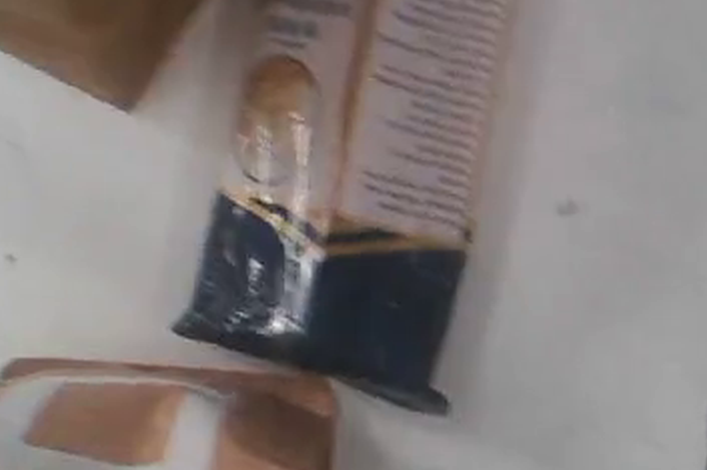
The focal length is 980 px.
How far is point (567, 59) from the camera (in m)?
0.36
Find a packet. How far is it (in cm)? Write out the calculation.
Position in the image: (343, 217)
Edges: (259, 51), (496, 90)
Span in pixels = √((496 - 259)² + (90 - 51)²) = 240 px
True span ≈ 8.4 cm
Distance from the camera = focal length · true span / span in pixels = 980 · 8.4 / 240 = 34.3 cm
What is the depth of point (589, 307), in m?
0.36
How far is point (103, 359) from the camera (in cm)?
36.1
